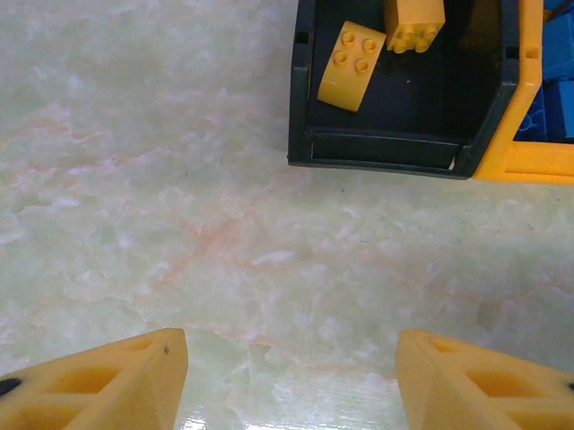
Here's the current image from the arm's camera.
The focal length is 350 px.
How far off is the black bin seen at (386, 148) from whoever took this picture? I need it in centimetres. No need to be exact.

22

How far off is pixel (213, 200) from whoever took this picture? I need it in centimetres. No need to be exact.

26

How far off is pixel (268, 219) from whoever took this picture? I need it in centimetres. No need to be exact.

26

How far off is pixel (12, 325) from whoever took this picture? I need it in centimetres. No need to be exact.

25

